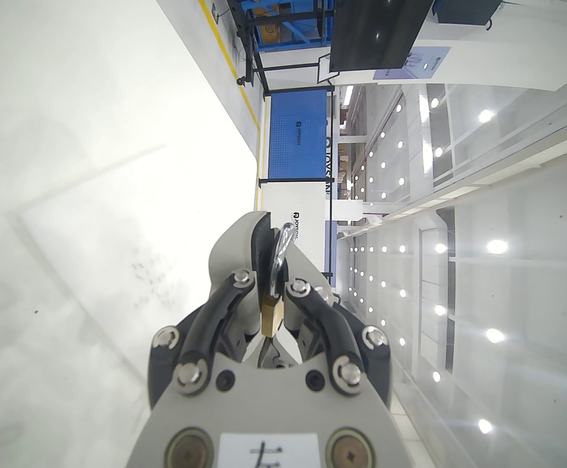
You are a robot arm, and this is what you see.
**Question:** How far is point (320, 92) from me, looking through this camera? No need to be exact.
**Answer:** 10 ft.

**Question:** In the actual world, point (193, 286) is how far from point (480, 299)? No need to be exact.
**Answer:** 23 ft.

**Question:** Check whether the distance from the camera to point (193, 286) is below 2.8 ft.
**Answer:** Yes.

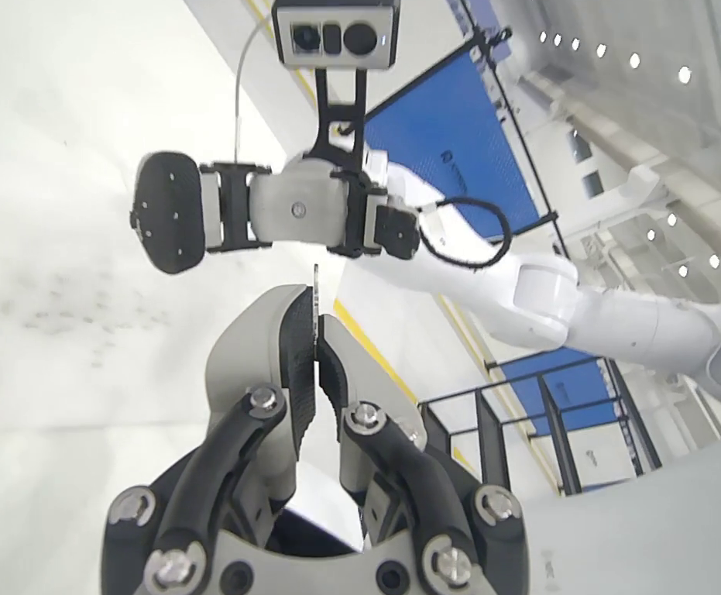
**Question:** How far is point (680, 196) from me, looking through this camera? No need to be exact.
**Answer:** 18 ft.

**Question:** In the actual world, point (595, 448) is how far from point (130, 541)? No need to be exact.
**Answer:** 16 ft.

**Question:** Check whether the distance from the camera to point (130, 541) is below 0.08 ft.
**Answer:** No.

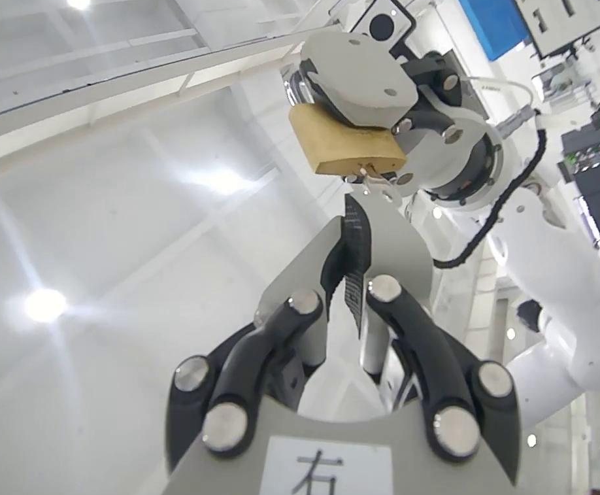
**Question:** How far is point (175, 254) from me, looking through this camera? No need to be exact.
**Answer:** 10 ft.

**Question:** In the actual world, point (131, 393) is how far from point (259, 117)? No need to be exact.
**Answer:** 10 ft.

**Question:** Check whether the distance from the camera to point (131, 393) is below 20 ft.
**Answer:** Yes.

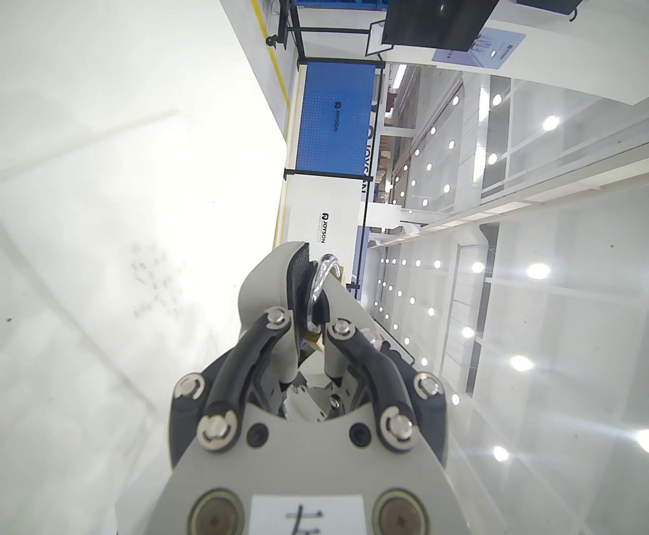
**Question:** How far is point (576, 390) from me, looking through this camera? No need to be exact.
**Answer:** 13 ft.

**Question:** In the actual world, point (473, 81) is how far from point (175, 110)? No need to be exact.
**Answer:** 30 ft.

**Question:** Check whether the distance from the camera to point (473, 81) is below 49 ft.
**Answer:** Yes.

